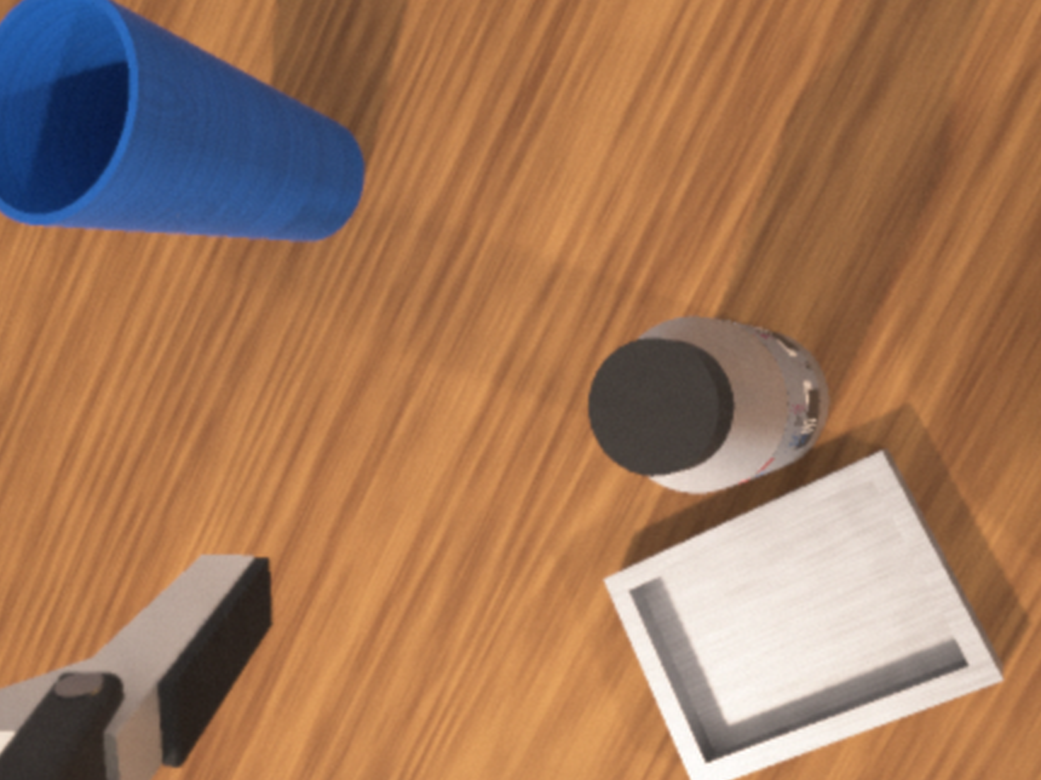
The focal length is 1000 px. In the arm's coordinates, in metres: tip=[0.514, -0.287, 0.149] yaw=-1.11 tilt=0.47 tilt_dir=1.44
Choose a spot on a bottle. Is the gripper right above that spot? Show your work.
Bottle: pixel (708, 403)
Spot straight below the gripper: (840, 488)
Offset right in the image ≈ -0.014 m
Offset up in the image ≈ 0.025 m
Image right, in the arm's axes = (cos(yaw), sin(yaw)) = (cos(-1.11), sin(-1.11)) = (0.445, -0.896)
Image up, in the arm's axes = (-sin(yaw), cos(yaw)) = (0.896, 0.445)
Move = offset right × image right + offset up × image up = -0.014 × (0.445, -0.896) + 0.025 × (0.896, 0.445) = (0.016, 0.024) m
Goal = tip + move = (0.514, -0.287) + (0.016, 0.024) = (0.530, -0.263) m
Distance to move = √(0.016² + 0.024²) = 0.029 m
Lined up (within 0.02 m)? 0.029 ≥ 0.02, so no
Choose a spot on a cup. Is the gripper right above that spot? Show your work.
Cup: pixel (173, 144)
Spot straight below the gripper: (840, 488)
Offset right in the image ≈ -0.168 m
Offset up in the image ≈ 0.093 m
Image right, in the arm's axes = (cos(yaw), sin(yaw)) = (cos(-1.11), sin(-1.11)) = (0.445, -0.896)
Image up, in the arm's axes = (-sin(yaw), cos(yaw)) = (0.896, 0.445)
Move = offset right × image right + offset up × image up = -0.168 × (0.445, -0.896) + 0.093 × (0.896, 0.445) = (0.009, 0.192) m
Goal = tip + move = (0.514, -0.287) + (0.009, 0.192) = (0.523, -0.095) m
Distance to move = √(0.009² + 0.192²) = 0.192 m
Lined up (within 0.02 m)? 0.192 ≥ 0.02, so no
